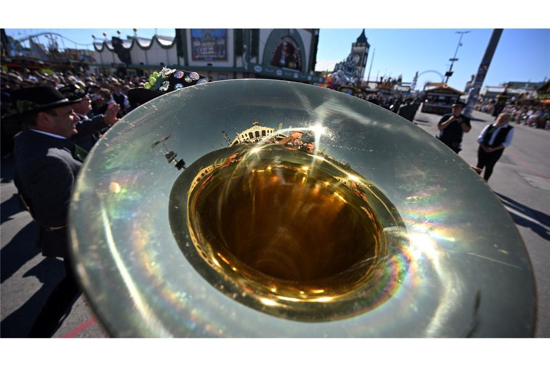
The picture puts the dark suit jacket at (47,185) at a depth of 1.68m.
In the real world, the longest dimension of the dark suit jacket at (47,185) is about 0.75m.
